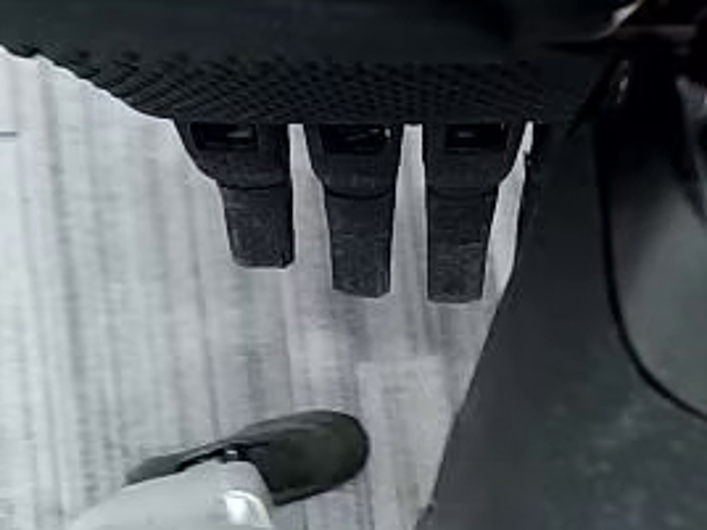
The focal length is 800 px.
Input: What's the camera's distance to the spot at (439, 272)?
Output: Approximately 17.4 cm.
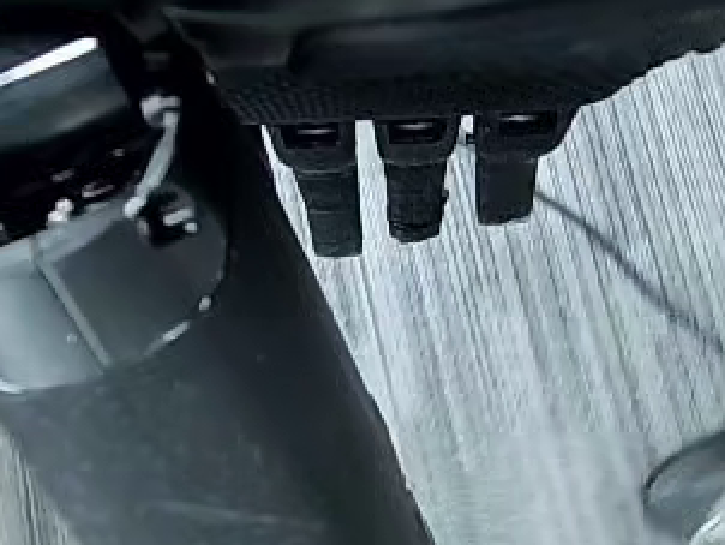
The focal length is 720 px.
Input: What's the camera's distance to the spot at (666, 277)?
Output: Approximately 56.0 cm.
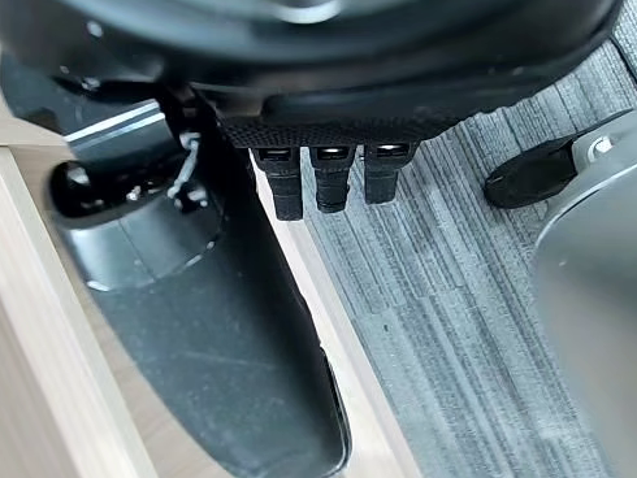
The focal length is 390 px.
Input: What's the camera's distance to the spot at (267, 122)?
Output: Approximately 6.9 cm.
